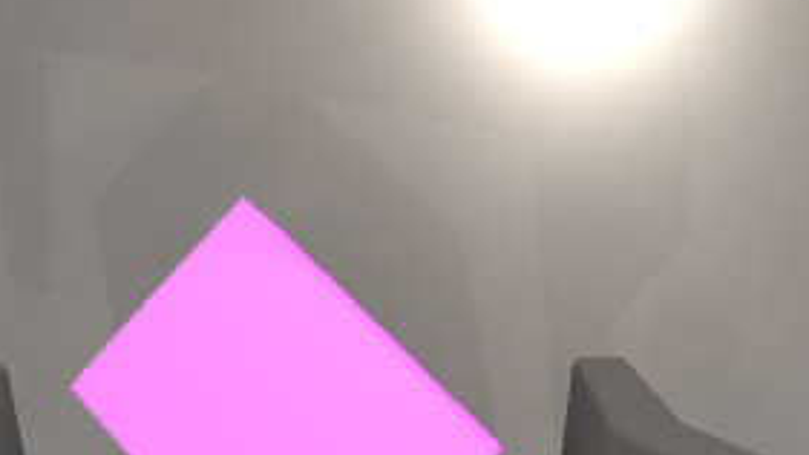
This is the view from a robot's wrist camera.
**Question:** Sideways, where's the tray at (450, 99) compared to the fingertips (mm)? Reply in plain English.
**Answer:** The sideways correction needed to align the end effector with the tray is 30 millimetres to the right.

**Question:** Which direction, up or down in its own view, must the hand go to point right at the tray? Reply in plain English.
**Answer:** In this camera frame, the fingers aim at the tray once they move up.

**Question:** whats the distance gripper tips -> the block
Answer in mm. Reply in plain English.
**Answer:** From the fingertips, the distance to the block comes to 7 millimetres.

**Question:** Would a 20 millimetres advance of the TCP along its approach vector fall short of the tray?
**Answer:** yes

